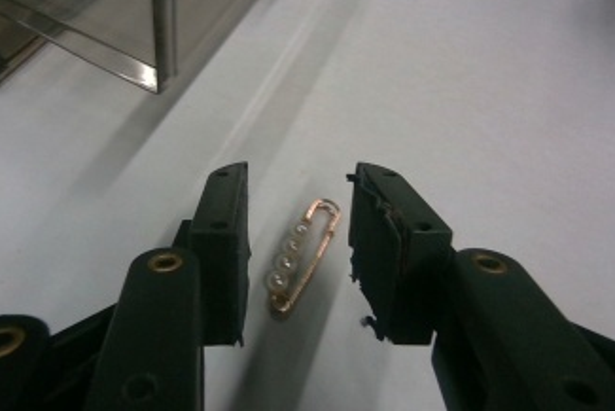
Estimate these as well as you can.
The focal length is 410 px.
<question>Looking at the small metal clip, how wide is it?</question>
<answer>1.1 cm.</answer>
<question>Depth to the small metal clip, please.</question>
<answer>11.4 cm.</answer>
